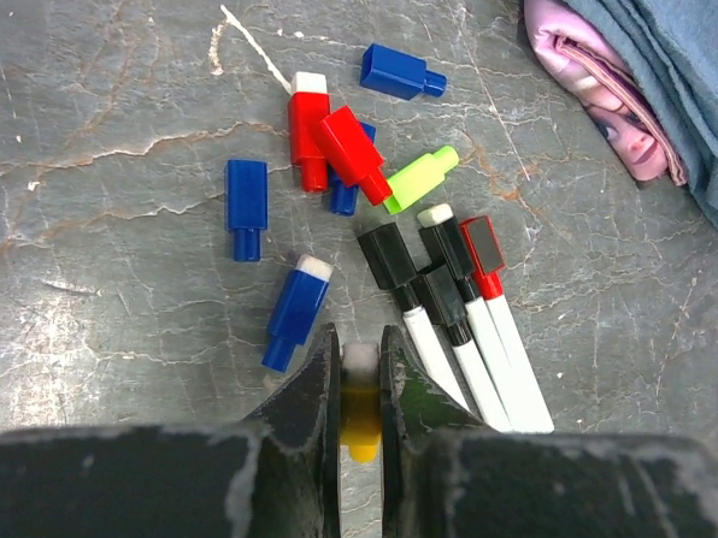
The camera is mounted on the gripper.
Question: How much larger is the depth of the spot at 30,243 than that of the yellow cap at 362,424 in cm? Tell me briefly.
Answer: 3.2 cm behind.

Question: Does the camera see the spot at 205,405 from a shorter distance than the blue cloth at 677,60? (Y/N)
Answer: Y

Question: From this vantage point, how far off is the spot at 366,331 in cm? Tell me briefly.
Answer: I'd say 18.0 cm.

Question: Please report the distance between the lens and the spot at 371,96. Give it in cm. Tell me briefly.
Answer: It's about 18.6 cm away.

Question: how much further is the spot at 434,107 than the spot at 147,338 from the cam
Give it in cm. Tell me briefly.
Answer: Just about 4.4 cm.

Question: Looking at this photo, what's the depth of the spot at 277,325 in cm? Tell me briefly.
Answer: 15.7 cm or so.

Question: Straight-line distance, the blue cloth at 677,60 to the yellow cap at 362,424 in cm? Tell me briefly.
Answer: The distance is about 20.7 cm.

